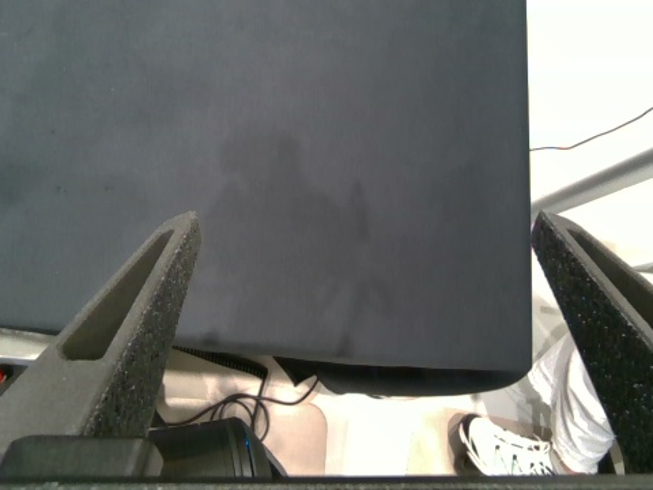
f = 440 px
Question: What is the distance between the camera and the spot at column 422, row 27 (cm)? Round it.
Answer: 43

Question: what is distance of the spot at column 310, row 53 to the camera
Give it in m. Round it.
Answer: 0.40

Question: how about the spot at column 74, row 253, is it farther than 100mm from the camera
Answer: Yes

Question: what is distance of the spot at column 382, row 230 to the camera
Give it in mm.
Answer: 378

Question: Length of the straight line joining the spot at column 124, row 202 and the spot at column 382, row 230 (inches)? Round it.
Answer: 8

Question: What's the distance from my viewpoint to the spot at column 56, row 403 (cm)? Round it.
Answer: 7

